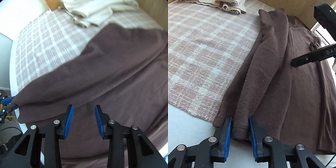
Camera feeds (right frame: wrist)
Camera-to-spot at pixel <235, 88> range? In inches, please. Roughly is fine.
6 inches
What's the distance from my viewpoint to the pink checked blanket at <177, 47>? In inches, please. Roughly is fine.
6 inches
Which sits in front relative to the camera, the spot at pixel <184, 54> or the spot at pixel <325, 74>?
the spot at pixel <184, 54>
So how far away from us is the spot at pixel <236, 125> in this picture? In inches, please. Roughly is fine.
4 inches
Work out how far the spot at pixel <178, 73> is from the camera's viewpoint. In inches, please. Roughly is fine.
5 inches
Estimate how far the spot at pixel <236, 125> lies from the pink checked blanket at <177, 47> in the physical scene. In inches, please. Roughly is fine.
6 inches
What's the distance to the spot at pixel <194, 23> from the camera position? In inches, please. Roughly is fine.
7 inches
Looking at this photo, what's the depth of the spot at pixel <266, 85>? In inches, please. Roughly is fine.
6 inches
